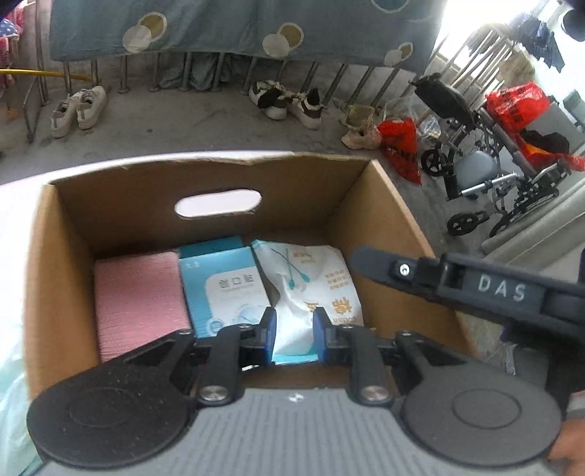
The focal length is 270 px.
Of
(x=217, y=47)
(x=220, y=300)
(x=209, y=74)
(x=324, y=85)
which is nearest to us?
(x=220, y=300)

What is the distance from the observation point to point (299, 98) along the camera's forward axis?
107.8cm

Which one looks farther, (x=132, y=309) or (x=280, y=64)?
(x=280, y=64)

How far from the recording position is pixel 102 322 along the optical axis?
0.531ft

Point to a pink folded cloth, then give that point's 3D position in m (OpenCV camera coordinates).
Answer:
[141, 304], at (-0.114, 0.041, 0.180)

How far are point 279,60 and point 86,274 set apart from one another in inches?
47.30

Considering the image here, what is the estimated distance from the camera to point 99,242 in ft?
0.619

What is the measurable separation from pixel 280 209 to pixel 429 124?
142.4 centimetres

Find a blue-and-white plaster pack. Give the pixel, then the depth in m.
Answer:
(227,289), 0.213 m

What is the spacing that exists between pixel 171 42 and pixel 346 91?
0.880m

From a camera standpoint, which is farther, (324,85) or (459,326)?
(324,85)

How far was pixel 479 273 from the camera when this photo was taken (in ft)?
0.339

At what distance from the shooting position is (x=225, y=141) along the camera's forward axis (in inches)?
37.05

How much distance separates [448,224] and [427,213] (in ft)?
0.368

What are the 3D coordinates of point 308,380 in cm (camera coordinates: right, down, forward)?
(1.2, 11.2, 21.6)

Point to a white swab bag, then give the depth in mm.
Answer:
(311, 289), 231 mm

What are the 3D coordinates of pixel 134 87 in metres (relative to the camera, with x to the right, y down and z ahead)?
(-0.718, -0.729, 0.922)

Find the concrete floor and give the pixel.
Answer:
[205,125]

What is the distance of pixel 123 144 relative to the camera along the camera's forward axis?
784mm

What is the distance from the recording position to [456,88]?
124.2 cm

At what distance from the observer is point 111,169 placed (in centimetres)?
14.2
